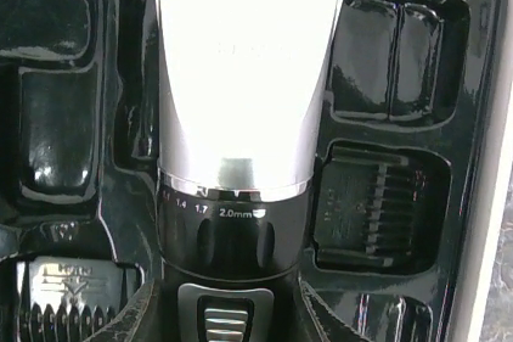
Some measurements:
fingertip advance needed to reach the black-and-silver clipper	1.8 cm.
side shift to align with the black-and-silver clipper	Right 0.5 cm.
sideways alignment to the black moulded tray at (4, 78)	Left 9.0 cm.
